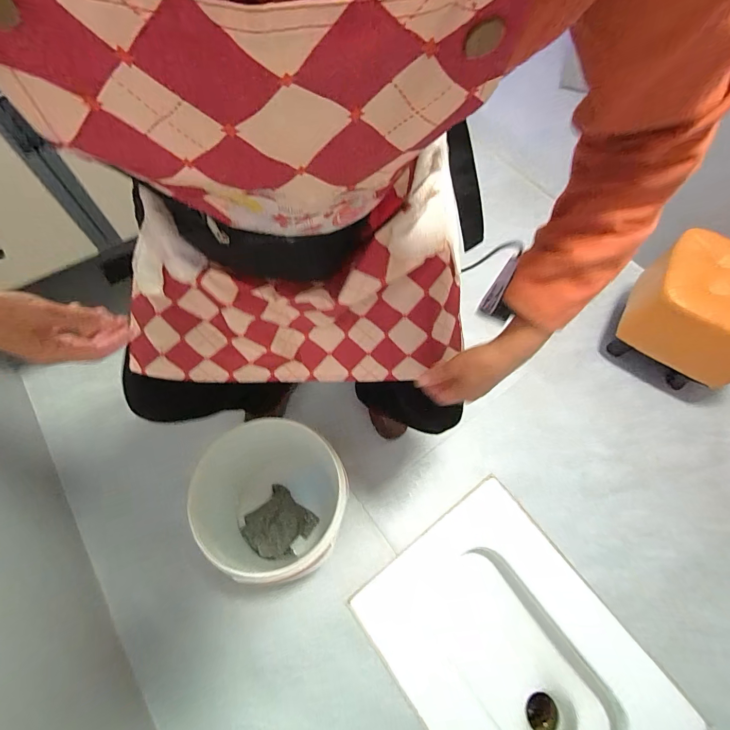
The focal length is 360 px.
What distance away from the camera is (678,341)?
2.934 feet

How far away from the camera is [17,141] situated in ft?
1.879

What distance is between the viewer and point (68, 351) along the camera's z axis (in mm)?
346

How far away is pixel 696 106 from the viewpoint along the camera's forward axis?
22.9cm

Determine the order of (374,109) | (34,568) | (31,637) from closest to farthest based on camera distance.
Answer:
1. (374,109)
2. (31,637)
3. (34,568)

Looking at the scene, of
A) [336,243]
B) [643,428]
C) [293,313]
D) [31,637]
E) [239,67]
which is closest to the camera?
[239,67]

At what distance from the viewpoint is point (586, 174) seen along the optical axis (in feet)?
0.921

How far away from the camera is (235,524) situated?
82.0 cm

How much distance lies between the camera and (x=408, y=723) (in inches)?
28.02

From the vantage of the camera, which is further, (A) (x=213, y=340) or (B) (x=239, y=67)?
(A) (x=213, y=340)

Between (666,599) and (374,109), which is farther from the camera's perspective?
(666,599)

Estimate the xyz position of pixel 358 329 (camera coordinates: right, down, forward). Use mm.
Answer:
(-9, -51, 514)

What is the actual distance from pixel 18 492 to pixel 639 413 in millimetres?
1534

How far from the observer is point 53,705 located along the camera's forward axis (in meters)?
0.606

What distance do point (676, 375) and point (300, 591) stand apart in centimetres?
115.0

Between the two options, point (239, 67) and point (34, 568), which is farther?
point (34, 568)

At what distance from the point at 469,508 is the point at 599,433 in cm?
44.4

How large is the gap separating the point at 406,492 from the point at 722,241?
1.008m

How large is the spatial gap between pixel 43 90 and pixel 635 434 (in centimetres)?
125.4

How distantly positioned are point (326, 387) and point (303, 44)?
861mm

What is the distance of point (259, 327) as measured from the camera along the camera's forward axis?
49.4cm

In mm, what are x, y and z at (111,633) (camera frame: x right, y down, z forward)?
(-522, 555, 748)

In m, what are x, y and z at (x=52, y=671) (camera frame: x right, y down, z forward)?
(-0.542, 0.532, 0.629)
